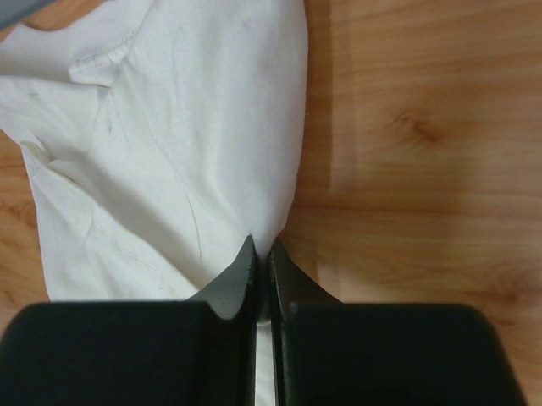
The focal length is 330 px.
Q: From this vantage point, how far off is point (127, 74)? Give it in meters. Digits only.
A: 0.166
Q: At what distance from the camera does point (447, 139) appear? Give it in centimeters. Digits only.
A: 10.6
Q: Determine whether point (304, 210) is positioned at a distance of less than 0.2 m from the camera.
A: Yes.
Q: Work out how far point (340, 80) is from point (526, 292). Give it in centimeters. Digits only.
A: 9.5
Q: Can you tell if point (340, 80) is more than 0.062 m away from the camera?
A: Yes.
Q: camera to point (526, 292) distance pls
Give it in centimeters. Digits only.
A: 10.6
